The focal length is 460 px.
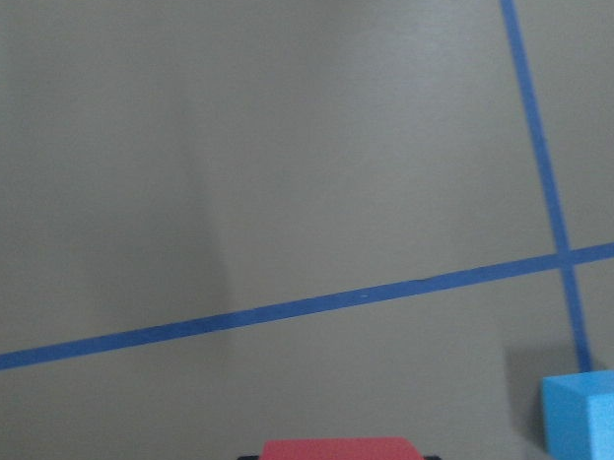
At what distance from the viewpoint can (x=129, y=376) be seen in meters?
0.288

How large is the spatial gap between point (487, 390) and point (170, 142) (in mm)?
263

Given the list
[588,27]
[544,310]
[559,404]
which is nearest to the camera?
[559,404]

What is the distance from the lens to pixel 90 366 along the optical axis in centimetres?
28.7

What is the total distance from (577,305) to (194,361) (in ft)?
0.831

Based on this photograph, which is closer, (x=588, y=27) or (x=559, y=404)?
(x=559, y=404)

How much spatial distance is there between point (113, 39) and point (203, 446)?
27.3cm

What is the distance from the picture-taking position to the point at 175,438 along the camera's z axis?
0.936ft

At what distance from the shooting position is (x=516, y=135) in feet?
1.026

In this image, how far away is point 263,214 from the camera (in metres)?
0.301

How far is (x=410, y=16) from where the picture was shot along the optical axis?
0.318 m

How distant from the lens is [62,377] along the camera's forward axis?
286 mm

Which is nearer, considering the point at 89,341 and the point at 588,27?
the point at 89,341

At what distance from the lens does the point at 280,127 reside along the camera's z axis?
0.307m

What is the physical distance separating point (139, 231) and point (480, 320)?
230 millimetres

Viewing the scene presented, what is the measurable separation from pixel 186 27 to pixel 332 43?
0.100m

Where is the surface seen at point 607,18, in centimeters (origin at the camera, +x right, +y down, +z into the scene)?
(21.4, -15.1, 32.3)

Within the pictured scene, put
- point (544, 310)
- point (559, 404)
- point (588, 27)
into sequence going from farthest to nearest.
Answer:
point (588, 27) → point (544, 310) → point (559, 404)

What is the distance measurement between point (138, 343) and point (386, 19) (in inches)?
10.75

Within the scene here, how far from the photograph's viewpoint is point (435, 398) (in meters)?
0.294

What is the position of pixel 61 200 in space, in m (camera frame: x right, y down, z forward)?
(-0.159, -0.019, 0.296)

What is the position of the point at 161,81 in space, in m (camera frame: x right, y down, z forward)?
(-0.098, -0.100, 0.307)

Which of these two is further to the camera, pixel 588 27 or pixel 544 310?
pixel 588 27
